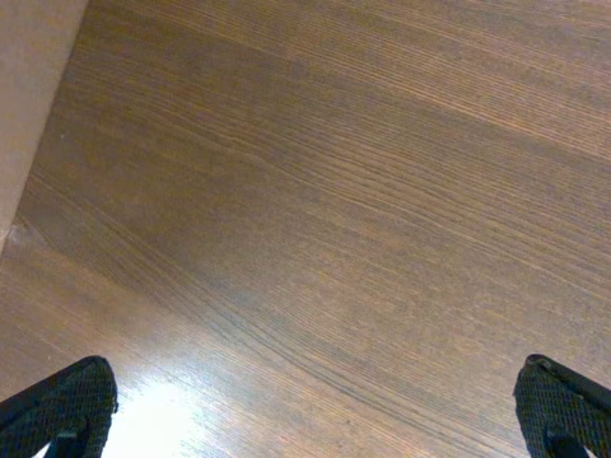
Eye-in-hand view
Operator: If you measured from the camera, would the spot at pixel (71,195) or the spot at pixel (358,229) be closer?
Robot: The spot at pixel (358,229)
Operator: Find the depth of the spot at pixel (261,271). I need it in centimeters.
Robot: 40.1 cm
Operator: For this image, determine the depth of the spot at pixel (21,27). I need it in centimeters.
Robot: 42.8 cm
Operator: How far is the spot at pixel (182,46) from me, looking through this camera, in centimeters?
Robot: 43.9 cm
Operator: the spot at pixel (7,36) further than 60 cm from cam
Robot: No
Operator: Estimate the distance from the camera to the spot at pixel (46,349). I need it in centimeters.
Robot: 47.4 cm
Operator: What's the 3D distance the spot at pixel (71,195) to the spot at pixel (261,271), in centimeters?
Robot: 24.4 cm
